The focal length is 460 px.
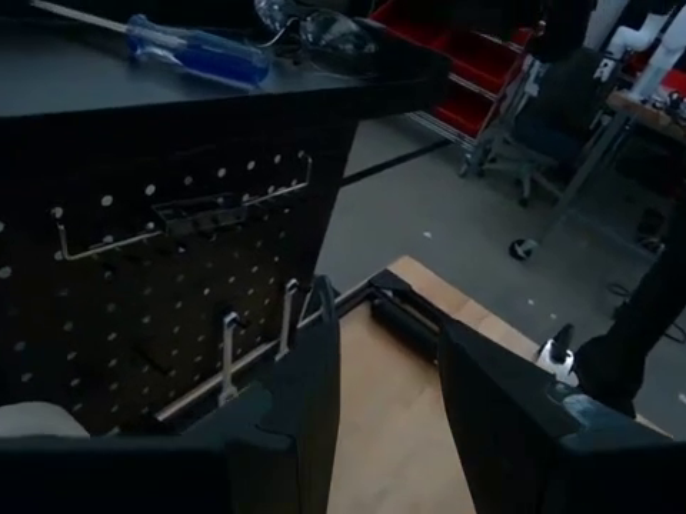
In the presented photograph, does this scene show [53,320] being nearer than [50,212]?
No

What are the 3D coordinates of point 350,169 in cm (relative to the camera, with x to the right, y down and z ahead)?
(5.0, -57.0, 300.9)

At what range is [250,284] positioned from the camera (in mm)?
500

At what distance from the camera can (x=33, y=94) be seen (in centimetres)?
22.8

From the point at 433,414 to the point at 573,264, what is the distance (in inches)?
100.91

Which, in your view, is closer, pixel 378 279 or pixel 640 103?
pixel 378 279

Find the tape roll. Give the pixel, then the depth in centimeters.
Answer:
[7, 420], 24.0 centimeters

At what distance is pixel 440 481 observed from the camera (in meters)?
0.567

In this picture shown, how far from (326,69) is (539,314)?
220.6 cm

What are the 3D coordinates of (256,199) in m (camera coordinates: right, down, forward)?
(-0.079, -0.053, 0.421)

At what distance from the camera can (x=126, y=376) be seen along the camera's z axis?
41.5 centimetres

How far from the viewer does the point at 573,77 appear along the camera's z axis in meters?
3.138

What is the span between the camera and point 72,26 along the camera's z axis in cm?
32.6

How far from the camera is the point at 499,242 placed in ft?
9.195

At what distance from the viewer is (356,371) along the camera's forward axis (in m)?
0.665

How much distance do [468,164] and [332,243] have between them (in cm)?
166.4

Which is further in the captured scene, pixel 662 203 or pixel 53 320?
pixel 662 203

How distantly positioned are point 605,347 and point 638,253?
121.98 inches
